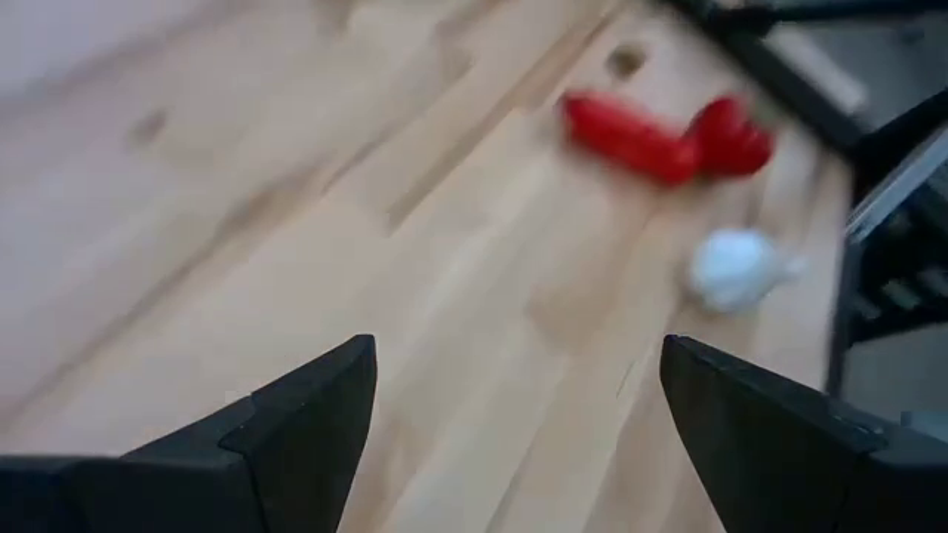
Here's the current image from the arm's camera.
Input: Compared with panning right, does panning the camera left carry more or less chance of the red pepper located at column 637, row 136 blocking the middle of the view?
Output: less
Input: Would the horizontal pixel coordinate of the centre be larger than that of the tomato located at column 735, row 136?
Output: no
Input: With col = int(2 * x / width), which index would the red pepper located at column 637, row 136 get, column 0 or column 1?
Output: column 1
